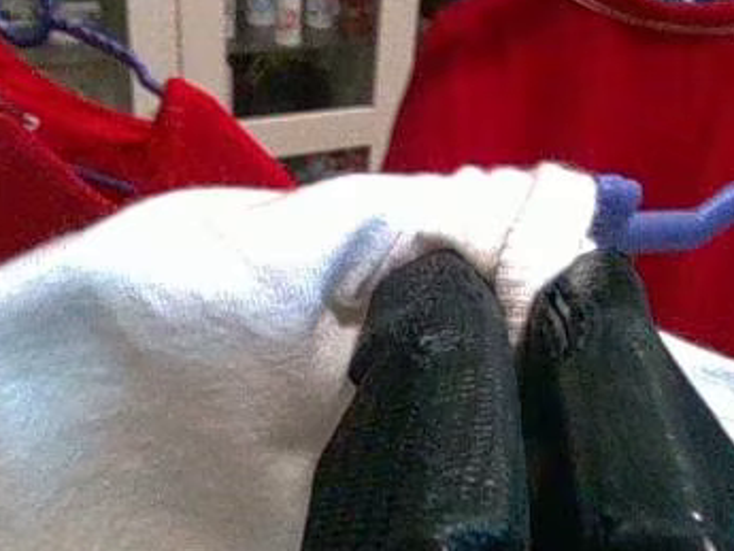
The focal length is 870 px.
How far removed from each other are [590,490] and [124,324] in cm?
5.6

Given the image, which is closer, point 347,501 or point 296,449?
point 347,501

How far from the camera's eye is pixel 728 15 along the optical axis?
0.676 m

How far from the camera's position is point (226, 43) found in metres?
1.139

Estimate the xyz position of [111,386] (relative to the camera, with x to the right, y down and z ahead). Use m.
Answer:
(-0.030, 0.013, 0.104)

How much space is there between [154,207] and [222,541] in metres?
0.045

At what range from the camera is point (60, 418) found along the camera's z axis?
108mm

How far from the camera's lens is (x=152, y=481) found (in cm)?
11.2

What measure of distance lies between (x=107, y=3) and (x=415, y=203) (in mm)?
1074

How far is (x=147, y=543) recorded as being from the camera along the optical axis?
11.8cm

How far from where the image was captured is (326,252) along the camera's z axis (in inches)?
3.75

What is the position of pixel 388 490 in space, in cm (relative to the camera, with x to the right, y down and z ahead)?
(0.2, 1.5, 6.2)

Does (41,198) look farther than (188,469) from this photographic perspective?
Yes

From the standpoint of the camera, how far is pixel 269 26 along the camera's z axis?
1187 millimetres

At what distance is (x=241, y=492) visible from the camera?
11.1 centimetres

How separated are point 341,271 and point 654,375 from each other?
0.123 feet

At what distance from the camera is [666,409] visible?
0.220 ft

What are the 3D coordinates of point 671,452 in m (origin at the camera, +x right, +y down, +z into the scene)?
(0.023, 0.013, 0.064)

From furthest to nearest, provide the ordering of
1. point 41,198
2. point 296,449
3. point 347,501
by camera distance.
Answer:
point 41,198 > point 296,449 > point 347,501

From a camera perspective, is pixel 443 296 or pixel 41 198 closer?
pixel 443 296

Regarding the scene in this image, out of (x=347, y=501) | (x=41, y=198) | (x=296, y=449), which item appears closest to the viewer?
(x=347, y=501)

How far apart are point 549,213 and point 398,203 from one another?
1.6cm
